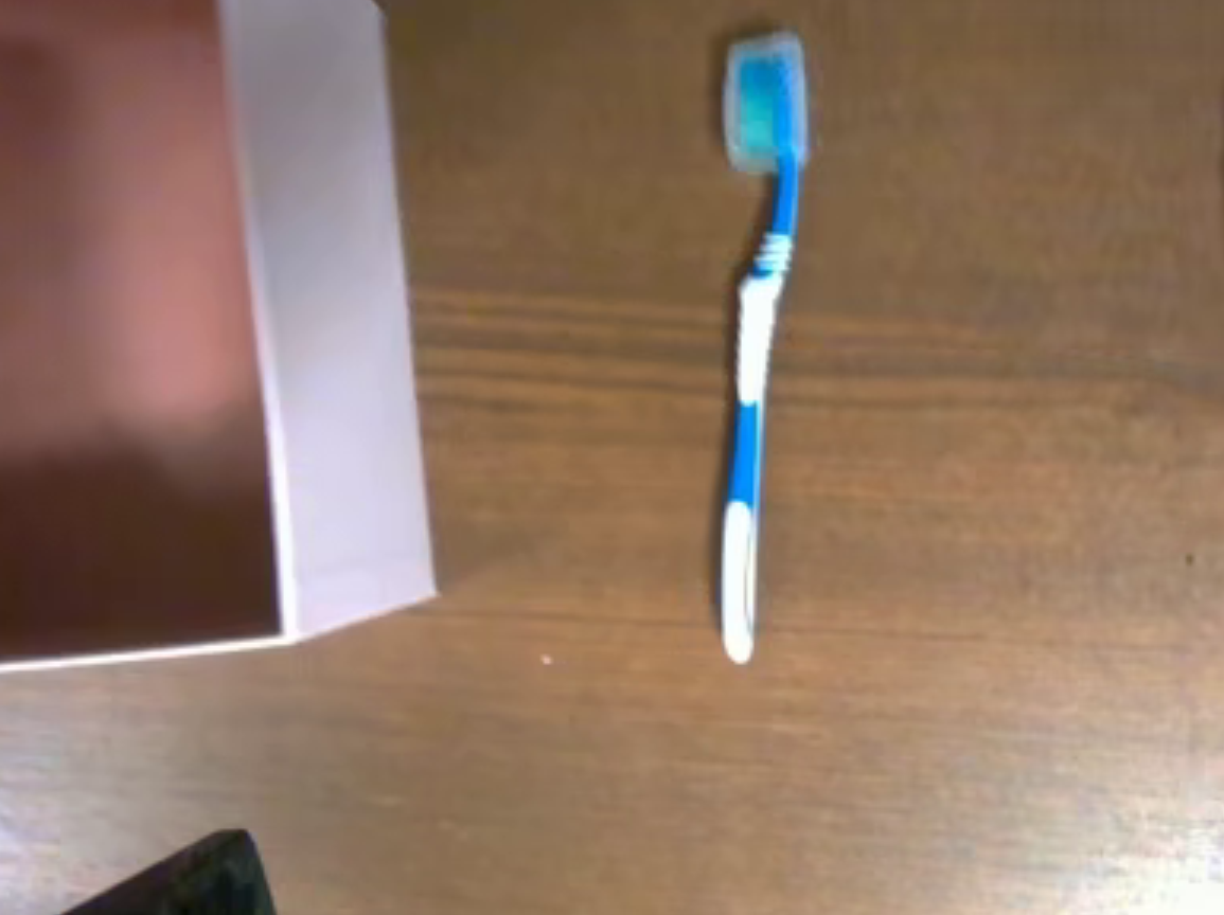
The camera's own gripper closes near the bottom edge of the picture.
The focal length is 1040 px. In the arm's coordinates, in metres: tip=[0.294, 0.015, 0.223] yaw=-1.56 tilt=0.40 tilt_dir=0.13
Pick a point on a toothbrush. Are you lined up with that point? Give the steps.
Toothbrush: pixel (761, 84)
Going straight down, the gripper lands at: (803, 599)
Gap right in the image ≈ -0.013 m
Gap up in the image ≈ 0.157 m
Image right, in the arm's axes = (cos(yaw), sin(yaw)) = (cos(-1.56), sin(-1.56)) = (0.011, -1.000)
Image up, in the arm's axes = (-sin(yaw), cos(yaw)) = (1.000, 0.011)
Move = gap right * image right + gap up * image up = -0.013 * (0.011, -1.000) + 0.157 * (1.000, 0.011) = (0.157, 0.015) m
Goal = tip + move = (0.294, 0.015) + (0.157, 0.015) = (0.451, 0.030) m
Length of the move = sqrt(0.157^2 + 0.015^2) = 0.158 m
Lined up (within 0.02 m)? 0.158 >= 0.02, so no
